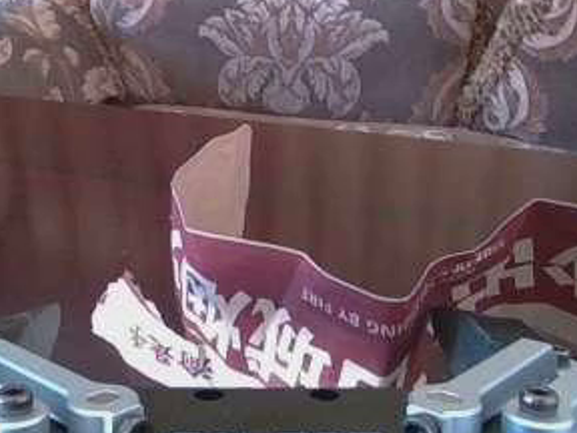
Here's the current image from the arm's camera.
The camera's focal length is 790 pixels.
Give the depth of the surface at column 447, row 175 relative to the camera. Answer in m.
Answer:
0.365 m.
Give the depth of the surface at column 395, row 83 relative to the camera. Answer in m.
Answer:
1.307 m.
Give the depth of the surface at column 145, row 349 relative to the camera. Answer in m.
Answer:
0.259 m.
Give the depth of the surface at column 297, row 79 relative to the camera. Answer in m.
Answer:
1.327 m.
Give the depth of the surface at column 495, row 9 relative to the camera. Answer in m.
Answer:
1.304 m.
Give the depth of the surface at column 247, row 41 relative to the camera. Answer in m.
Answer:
1.327 m.
